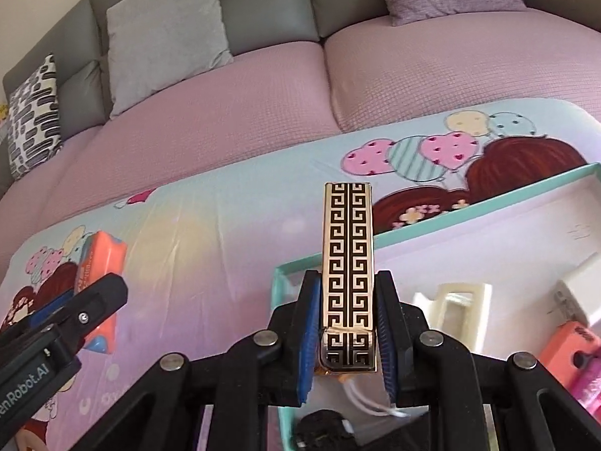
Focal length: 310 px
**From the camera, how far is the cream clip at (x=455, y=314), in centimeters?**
16.8 centimeters.

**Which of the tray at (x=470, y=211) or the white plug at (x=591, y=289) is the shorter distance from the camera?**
The white plug.

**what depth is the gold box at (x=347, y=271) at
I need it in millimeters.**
114 millimeters.

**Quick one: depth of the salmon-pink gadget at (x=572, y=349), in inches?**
5.2 inches.

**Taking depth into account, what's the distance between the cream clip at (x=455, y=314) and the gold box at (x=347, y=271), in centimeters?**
9.4 centimeters.

